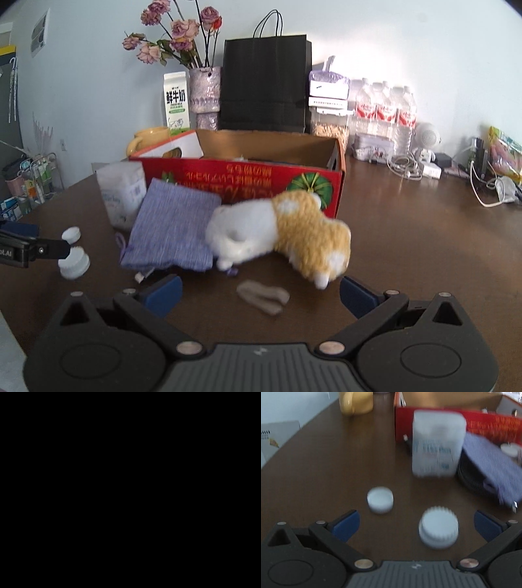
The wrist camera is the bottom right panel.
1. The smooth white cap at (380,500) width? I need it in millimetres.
30 mm.
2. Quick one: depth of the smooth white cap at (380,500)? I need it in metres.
0.199 m.
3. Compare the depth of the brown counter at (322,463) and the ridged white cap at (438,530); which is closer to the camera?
The ridged white cap.
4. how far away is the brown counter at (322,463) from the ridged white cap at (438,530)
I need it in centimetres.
21.6 cm.
